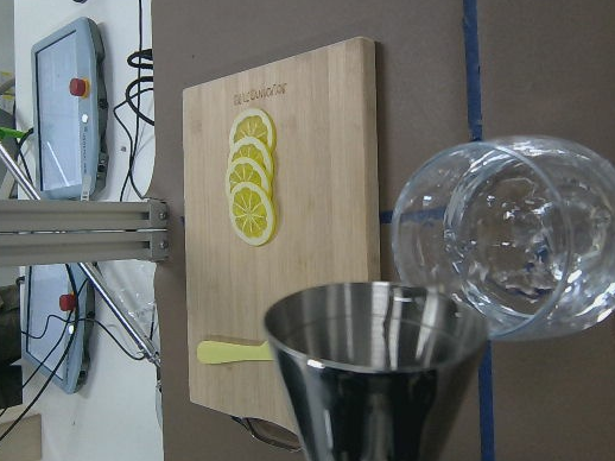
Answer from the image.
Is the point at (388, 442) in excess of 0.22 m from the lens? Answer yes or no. No
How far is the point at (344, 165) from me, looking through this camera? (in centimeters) About 44.3 cm
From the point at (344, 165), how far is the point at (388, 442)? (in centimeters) About 30.6 cm
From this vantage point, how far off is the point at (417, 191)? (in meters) About 0.195 m
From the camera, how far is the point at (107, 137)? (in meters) About 0.931 m
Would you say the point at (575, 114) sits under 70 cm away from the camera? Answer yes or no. Yes
